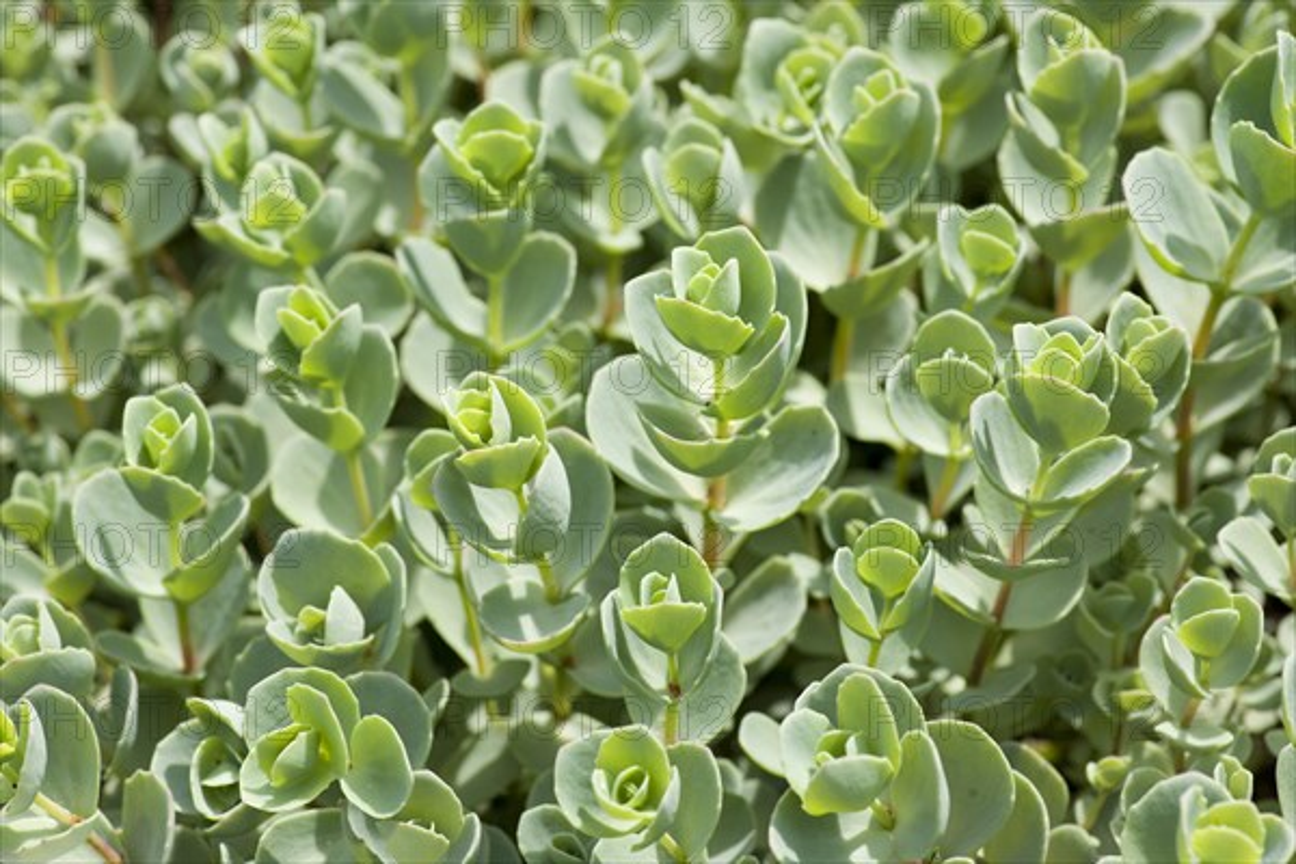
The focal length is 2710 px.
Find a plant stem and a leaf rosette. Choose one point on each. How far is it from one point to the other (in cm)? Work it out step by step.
Plant stem: at (1199, 355), depth ≈ 43.5 cm
Leaf rosette: at (878, 137), depth ≈ 42.5 cm
Difference in the image plane ≈ 6.3 cm
Depth difference = 43.5 − 42.5 = 1.0 cm
Distance = √(difference in the image plane² + depth difference²) = √(6.3² + 1.0²) = 6.4 cm
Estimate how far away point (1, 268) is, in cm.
46.0
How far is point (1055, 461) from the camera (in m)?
0.397
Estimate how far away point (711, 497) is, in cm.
41.4
